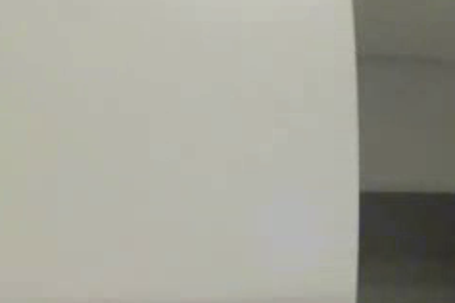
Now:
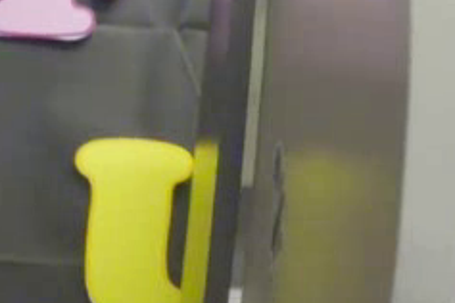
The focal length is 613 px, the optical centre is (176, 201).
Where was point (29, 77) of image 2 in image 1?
out of view
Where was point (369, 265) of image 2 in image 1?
moved
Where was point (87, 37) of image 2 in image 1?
out of view
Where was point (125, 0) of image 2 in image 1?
out of view
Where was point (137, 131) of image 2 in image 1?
out of view
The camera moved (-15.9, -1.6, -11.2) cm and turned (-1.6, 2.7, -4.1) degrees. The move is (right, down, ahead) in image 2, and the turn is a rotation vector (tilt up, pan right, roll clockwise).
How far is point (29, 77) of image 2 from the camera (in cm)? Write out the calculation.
Match in image 1: out of view, so can't triangulate
Depth by eye ~ 50.0 cm
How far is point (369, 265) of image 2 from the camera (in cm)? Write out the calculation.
Match in image 1: it moved, so can't triangulate
Depth by eye ~ 11.2 cm
